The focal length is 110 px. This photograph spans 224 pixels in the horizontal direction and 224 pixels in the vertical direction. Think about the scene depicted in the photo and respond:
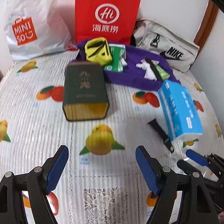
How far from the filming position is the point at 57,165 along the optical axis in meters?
0.079

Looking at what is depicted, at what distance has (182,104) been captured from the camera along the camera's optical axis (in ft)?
0.755

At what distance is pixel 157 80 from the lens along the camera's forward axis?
316 mm

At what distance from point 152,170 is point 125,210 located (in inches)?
5.80

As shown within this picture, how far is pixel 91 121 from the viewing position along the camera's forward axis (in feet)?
0.742

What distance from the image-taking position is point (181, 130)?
0.656 feet

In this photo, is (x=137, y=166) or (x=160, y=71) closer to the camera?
(x=137, y=166)

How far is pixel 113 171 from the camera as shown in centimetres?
18.0

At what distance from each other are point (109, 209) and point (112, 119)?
0.184 metres

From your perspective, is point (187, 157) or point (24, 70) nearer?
point (187, 157)

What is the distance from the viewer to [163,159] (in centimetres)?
20.9

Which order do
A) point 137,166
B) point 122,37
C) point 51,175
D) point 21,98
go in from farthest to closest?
point 122,37 > point 21,98 > point 137,166 > point 51,175

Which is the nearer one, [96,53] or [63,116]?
[63,116]

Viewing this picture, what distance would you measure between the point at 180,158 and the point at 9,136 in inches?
15.86

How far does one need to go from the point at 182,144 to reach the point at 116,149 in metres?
0.178

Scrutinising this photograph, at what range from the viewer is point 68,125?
0.211 metres

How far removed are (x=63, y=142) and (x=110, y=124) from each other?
102mm

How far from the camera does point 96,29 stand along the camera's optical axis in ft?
1.101

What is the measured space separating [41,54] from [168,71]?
0.469 metres

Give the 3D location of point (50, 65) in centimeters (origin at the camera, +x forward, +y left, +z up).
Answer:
(29.9, 19.3, 15.4)

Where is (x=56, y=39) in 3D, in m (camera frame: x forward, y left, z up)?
(0.288, 0.181, 0.256)

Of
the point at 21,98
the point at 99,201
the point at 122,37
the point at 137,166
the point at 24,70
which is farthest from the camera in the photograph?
the point at 122,37

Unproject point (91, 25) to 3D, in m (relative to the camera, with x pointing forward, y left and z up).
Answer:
(0.318, 0.067, 0.323)
